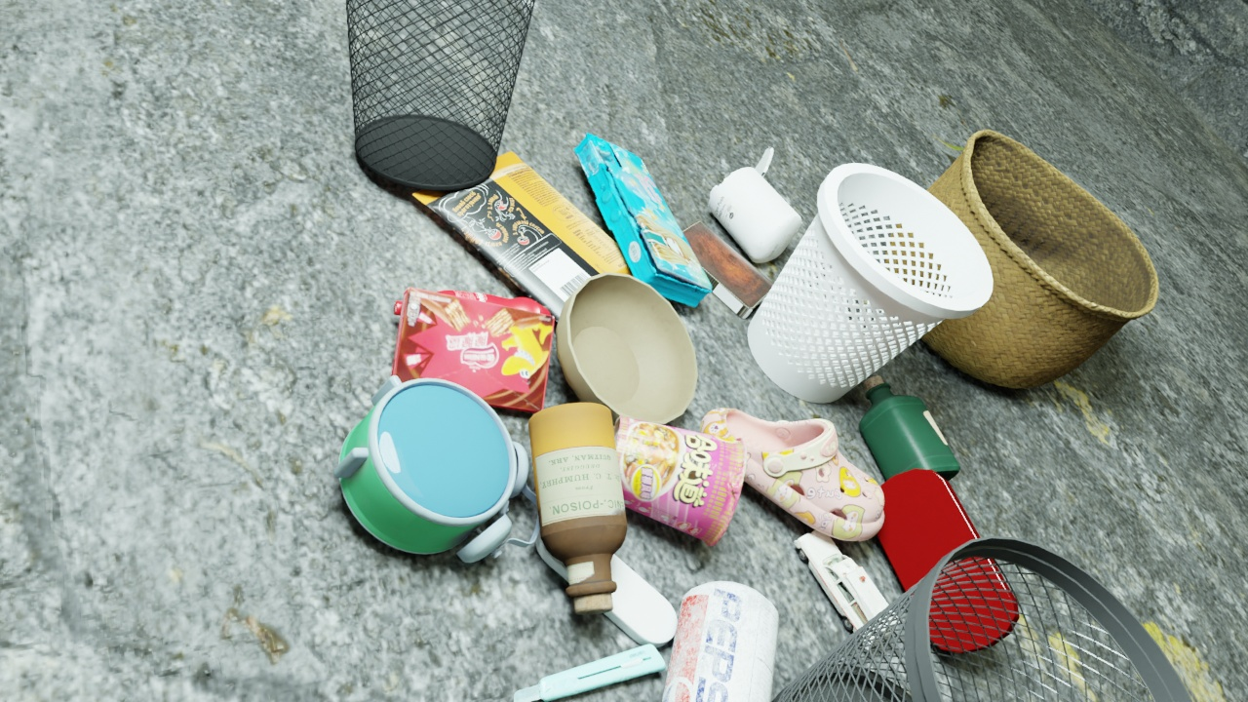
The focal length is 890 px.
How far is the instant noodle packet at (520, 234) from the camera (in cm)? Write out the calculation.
Opposite edges: (413, 192), (559, 315)
True size ≈ 19.8 cm
Size in the image = √((559 − 413)² + (315 − 192)²) = 191 px
Distance from the camera = focal length × true size ÷ size in the image = 890 × 19.8 ÷ 191 = 92.3 cm
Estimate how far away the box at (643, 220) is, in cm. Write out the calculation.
Opposite edges: (592, 134), (688, 306)
True size ≈ 21.7 cm
Size in the image = √((688 − 592)² + (306 − 134)²) = 197 px
Distance from the camera = focal length × true size ÷ size in the image = 890 × 21.7 ÷ 197 = 98.0 cm
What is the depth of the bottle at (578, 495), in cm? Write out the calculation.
Opposite edges: (570, 404), (591, 613)
True size ≈ 16.4 cm
Size in the image = √((591 − 570)² + (613 − 404)²) = 210 px
Distance from the camera = focal length × true size ÷ size in the image = 890 × 16.4 ÷ 210 = 69.5 cm
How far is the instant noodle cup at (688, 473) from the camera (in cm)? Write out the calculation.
Opposite edges: (615, 448), (744, 477)
True size ≈ 11.3 cm
Size in the image = √((744 − 615)² + (477 − 448)²) = 132 px
Distance from the camera = focal length × true size ÷ size in the image = 890 × 11.3 ÷ 132 = 76.2 cm
